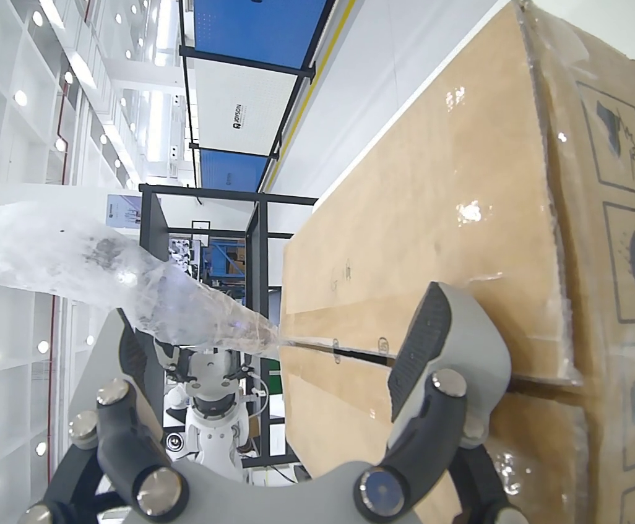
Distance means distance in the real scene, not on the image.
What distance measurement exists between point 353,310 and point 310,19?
2.812 metres

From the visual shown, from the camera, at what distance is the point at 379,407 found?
0.160 m

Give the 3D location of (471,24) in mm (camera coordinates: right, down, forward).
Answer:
(565, -866, 1147)

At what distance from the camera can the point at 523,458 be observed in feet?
0.303

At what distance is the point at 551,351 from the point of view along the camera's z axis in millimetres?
86

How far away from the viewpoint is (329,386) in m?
0.226

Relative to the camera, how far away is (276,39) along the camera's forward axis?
2430 millimetres

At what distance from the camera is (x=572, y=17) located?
23.0 cm

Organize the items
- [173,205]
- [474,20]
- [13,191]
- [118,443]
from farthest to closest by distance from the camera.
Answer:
[173,205] → [13,191] → [474,20] → [118,443]

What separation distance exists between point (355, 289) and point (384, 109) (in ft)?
5.732

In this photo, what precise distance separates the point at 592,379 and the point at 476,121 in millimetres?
89

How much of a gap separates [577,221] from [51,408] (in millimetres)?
5325

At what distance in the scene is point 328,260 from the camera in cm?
23.9

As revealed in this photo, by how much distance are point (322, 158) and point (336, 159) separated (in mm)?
282

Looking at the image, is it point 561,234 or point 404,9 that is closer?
point 561,234

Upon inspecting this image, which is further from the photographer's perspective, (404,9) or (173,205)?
(173,205)

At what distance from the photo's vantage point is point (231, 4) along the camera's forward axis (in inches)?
83.24

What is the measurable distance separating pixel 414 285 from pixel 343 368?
0.094 metres

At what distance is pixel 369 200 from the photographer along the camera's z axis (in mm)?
186

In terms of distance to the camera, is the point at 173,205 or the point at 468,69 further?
the point at 173,205

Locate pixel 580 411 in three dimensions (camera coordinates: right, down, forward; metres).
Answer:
(0.071, 0.040, 0.082)

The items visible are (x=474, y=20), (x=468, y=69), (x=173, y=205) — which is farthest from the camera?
(x=173, y=205)

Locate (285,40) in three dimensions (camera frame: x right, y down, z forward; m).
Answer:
(-0.262, -1.770, 2.450)
